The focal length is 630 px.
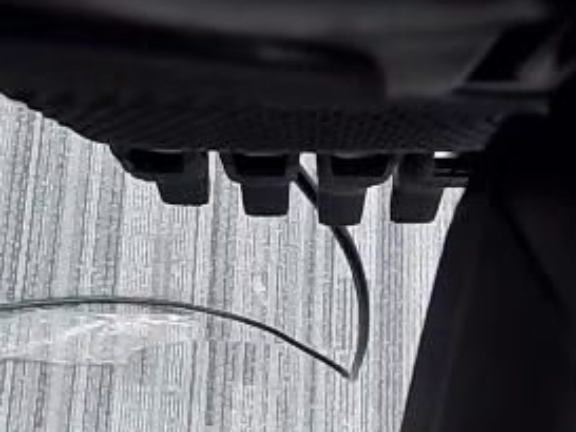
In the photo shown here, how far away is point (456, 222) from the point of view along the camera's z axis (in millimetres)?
57

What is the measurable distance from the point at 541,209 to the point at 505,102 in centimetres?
1.2

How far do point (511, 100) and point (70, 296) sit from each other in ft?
1.941

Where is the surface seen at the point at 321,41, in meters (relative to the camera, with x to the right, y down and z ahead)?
(0.003, -0.013, 0.048)

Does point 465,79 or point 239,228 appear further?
point 239,228

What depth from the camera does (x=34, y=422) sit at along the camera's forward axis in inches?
21.96

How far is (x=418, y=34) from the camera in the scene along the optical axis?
0.047m

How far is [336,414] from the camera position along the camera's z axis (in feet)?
2.095

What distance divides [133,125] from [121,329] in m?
0.560

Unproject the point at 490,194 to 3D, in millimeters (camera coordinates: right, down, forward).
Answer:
(16, -2, 50)

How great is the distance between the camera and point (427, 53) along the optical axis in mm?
49

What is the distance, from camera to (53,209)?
60.9 cm

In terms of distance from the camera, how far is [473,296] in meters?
0.050

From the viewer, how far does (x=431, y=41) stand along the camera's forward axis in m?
0.048

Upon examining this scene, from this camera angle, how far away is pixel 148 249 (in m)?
0.627

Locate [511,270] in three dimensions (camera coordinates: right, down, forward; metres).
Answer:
(0.017, 0.004, 0.046)

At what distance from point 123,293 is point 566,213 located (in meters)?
0.598

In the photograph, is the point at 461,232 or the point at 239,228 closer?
the point at 461,232

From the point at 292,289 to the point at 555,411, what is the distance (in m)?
0.621
